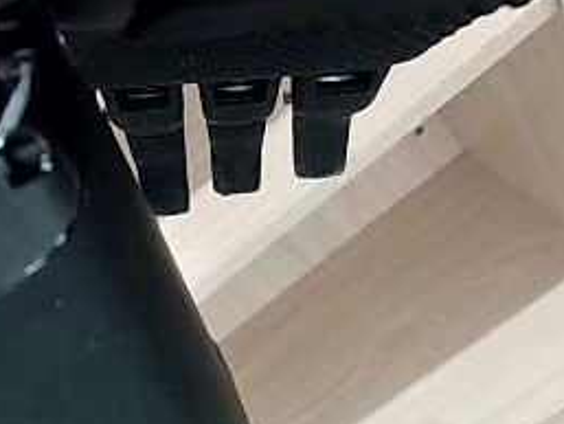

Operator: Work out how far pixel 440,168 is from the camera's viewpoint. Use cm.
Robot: Somewhere near 77.1 centimetres.
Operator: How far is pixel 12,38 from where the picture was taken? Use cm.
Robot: I'd say 5.8 centimetres.
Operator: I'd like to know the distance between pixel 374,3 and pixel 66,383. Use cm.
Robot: Just about 4.8 centimetres.
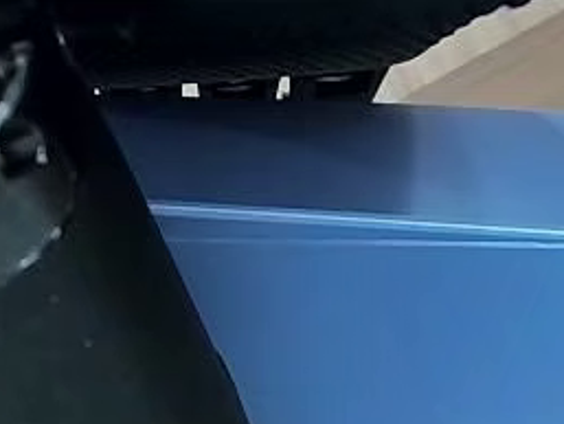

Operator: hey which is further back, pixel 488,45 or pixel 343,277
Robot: Pixel 488,45.
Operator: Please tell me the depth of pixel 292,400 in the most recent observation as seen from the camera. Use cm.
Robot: Its depth is about 10.9 centimetres.
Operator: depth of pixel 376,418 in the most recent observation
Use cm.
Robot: It's about 11.6 centimetres away.
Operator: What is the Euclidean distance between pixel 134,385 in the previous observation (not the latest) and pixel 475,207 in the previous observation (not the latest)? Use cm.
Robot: Estimated: 70.7 centimetres.
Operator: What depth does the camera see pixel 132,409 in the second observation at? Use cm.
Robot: Pixel 132,409 in the second observation sits about 6.4 centimetres away.
